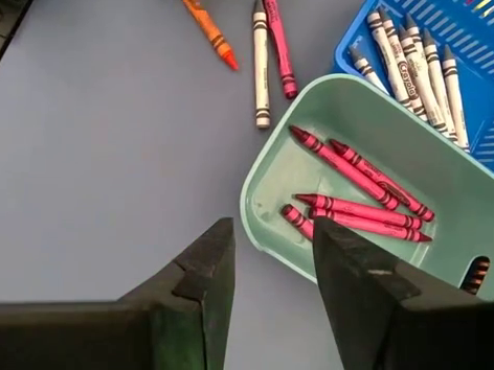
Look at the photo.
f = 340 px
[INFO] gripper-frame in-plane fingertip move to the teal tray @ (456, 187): 123 millimeters to the right, 22 millimeters down
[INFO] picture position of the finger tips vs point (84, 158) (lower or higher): Lower
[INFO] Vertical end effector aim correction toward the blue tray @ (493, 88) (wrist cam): Up
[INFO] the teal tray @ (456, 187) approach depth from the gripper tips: 101 millimeters
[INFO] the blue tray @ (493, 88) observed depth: 260 millimeters
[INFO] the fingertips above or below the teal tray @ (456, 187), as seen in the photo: Below
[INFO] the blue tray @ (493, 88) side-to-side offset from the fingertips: 182 millimeters to the right
